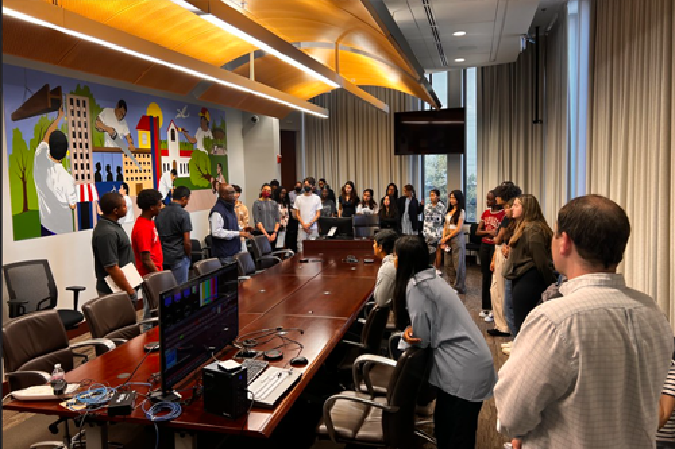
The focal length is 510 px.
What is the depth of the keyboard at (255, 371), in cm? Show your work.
Endpoints: (242, 364), (268, 364)
True size ≈ 14.4 cm
Apparent size = 268 - 242 = 26 px
Depth = focal length × true size / apparent size = 510 × 14.4 / 26 = 282.5 cm
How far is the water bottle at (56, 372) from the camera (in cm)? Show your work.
Endpoints: (57, 363), (57, 380)
True size ≈ 8.5 cm
Apparent size = 380 - 363 = 17 px
Depth = focal length × true size / apparent size = 510 × 8.5 / 17 = 255.0 cm
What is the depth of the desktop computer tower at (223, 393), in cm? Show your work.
Endpoints: (227, 360), (227, 417)
True size ≈ 25.4 cm
Apparent size = 417 - 360 = 57 px
Depth = focal length × true size / apparent size = 510 × 25.4 / 57 = 227.3 cm
